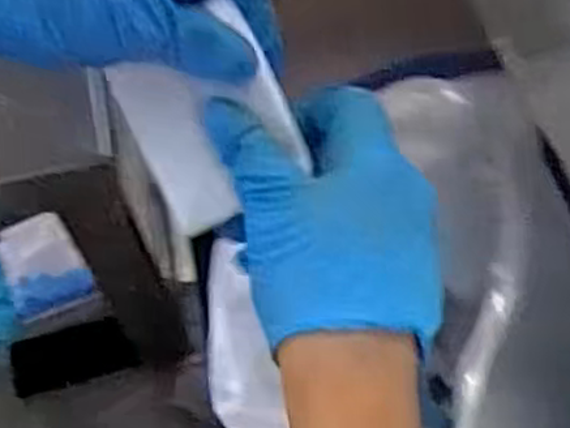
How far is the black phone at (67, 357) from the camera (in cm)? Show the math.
Edges: (12, 380), (135, 346)
Actual size across the line of sight ~ 14.5 cm
Apparent size = sqrt((135 - 12)**2 + (380 - 346)**2) = 128 px
Focal length ~ 910 px
Depth = focal length * actual size / apparent size = 910 * 14.5 / 128 = 103.1 cm
